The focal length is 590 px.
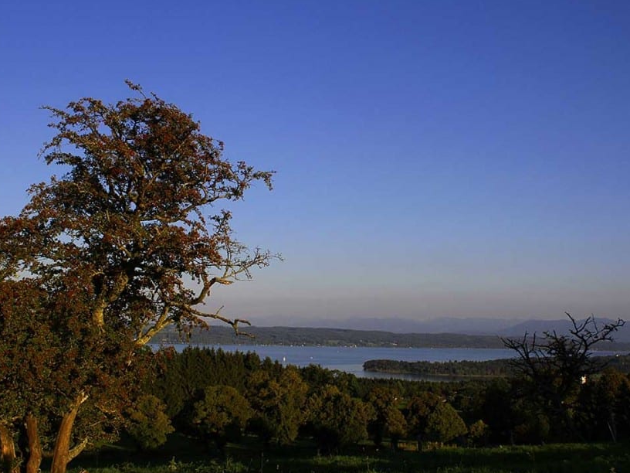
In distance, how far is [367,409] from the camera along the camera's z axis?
51812 mm

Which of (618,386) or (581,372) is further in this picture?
(618,386)

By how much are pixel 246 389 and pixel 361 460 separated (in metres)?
58.7

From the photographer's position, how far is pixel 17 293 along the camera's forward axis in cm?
1042

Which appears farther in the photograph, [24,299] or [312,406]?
[312,406]

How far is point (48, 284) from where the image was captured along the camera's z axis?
11417 mm

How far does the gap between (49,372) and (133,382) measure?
2.29m

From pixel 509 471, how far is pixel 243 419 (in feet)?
141

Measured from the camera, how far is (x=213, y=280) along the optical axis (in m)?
12.8

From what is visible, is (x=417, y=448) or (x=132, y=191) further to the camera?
(x=417, y=448)

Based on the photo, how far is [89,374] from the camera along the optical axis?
1119 cm

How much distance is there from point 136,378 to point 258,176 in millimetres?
5186

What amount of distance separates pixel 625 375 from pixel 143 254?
207 ft

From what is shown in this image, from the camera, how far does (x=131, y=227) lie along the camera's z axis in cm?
1178

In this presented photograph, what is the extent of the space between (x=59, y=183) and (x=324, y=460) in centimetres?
841

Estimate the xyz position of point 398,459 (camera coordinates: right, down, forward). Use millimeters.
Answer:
(2003, 5338, 14083)

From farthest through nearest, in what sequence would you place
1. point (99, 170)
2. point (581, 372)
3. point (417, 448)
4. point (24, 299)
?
point (417, 448), point (581, 372), point (99, 170), point (24, 299)

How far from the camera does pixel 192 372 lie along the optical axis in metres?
77.7

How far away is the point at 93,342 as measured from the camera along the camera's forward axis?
1106cm

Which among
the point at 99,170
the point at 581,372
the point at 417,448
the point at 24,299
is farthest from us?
the point at 417,448

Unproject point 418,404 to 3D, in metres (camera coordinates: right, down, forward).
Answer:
(9.83, 16.04, 56.19)

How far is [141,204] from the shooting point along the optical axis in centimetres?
1253

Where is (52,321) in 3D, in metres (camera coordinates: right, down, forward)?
(-4.92, 1.60, 10.83)
